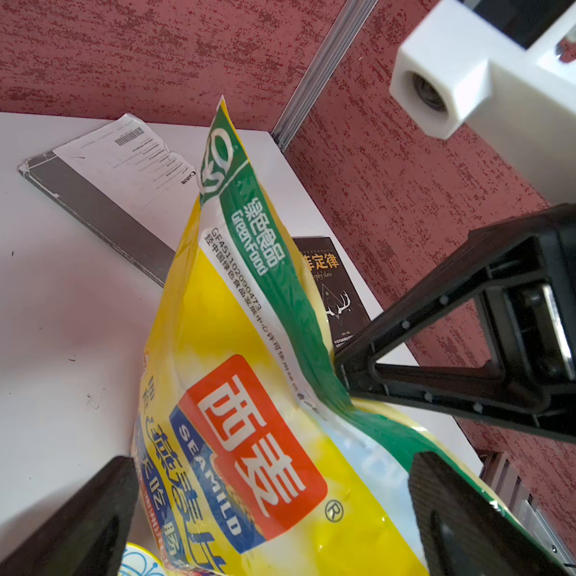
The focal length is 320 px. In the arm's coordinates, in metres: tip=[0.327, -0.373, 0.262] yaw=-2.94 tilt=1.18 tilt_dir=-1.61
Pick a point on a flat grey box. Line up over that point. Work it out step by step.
Flat grey box: at (116, 184)
Where the gripper would land: (166, 503)
Error right in the image ≈ -0.099 m
Error up in the image ≈ 0.325 m
Image right, in the arm's axes = (cos(yaw), sin(yaw)) = (cos(-2.94), sin(-2.94)) = (-0.980, -0.200)
Image up, in the arm's axes = (-sin(yaw), cos(yaw)) = (0.200, -0.980)
Move = error right × image right + error up × image up = -0.099 × (-0.980, -0.200) + 0.325 × (0.200, -0.980) = (0.162, -0.299) m
Target = tip + move = (0.327, -0.373) + (0.162, -0.299) = (0.489, -0.672) m
Length of the move = √(0.162² + (-0.299)²) = 0.340 m
Lined up to begin with (within 0.02 m)? 0.340 ≥ 0.02, so no
